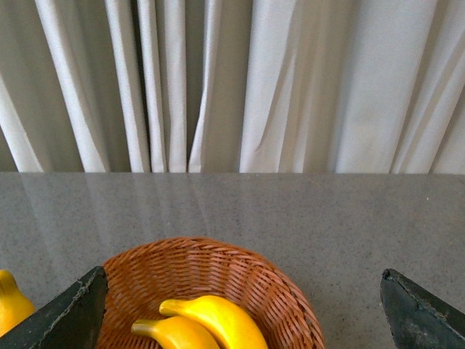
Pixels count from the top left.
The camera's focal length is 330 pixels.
the bent banana at (14, 307) up/down from approach axis (gripper frame) = 16 cm down
forward TCP travel left to the bent banana at (14, 307) = 13 cm
forward reach from the gripper tips to the basket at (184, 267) = 21 cm
fingertip-to-bent banana at (14, 307) lateral offset = 19 cm to the left
side shift to align with the basket = 5 cm to the left
